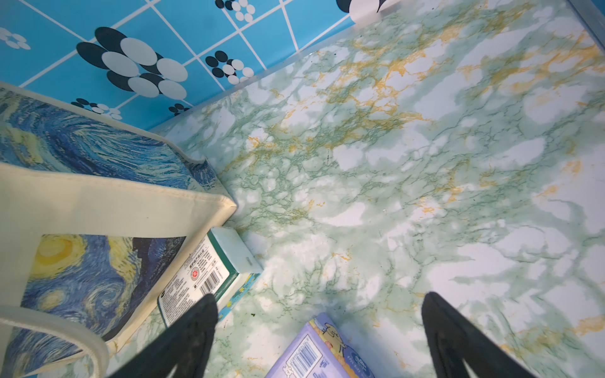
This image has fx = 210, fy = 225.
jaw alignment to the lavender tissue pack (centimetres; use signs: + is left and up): (0, -16)
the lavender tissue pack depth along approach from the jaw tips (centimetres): 6
